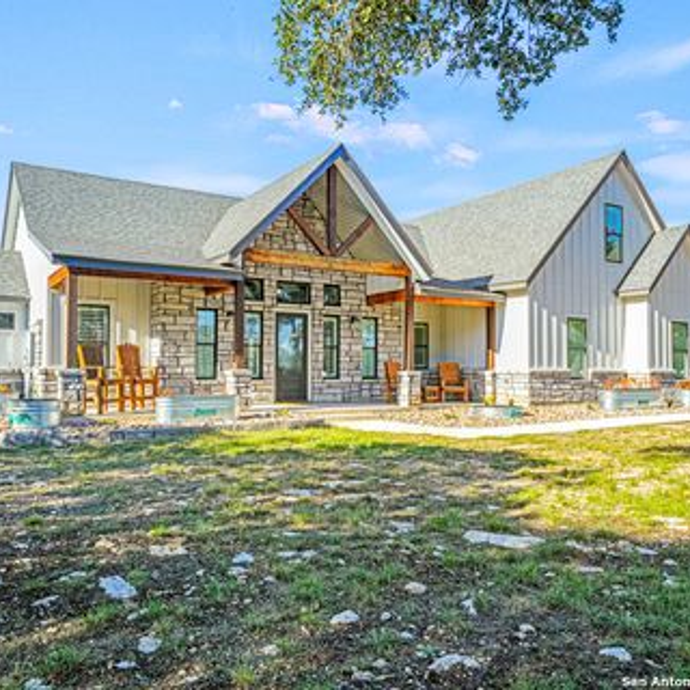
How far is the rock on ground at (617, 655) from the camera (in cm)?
240.8
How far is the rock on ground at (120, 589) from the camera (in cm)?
311.7
